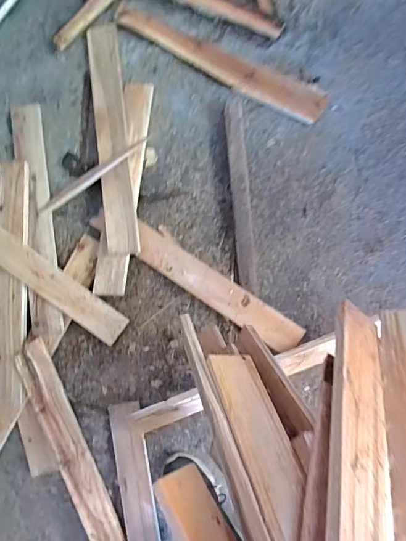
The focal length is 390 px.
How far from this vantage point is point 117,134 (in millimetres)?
792

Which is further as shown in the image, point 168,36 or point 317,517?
point 168,36

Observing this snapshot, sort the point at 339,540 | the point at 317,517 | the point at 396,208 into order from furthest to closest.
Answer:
the point at 396,208 → the point at 317,517 → the point at 339,540

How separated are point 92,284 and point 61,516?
49.6 cm

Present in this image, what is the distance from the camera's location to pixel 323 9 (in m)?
0.783

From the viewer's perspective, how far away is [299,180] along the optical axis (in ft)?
2.591

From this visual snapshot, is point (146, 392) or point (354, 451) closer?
point (354, 451)

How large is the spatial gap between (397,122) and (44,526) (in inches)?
43.43

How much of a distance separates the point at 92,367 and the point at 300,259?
0.489 meters

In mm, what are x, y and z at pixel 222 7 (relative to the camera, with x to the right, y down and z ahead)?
(40, -536, 790)

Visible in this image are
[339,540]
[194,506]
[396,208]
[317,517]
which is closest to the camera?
[339,540]

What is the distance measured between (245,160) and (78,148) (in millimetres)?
356

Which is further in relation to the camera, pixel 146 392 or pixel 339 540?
pixel 146 392

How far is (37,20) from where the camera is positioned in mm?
836

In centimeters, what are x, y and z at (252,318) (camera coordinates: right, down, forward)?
(9.4, 9.2, 74.5)

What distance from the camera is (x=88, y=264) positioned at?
819 mm

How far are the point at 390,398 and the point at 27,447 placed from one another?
0.730 metres

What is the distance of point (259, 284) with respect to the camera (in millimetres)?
787

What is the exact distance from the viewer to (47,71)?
32.73 inches

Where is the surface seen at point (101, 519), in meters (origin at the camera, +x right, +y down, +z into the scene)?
(-0.204, 0.500, 0.781)

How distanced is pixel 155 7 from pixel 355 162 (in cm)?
52.9

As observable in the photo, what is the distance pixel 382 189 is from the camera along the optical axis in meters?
0.774

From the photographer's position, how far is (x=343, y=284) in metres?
0.777
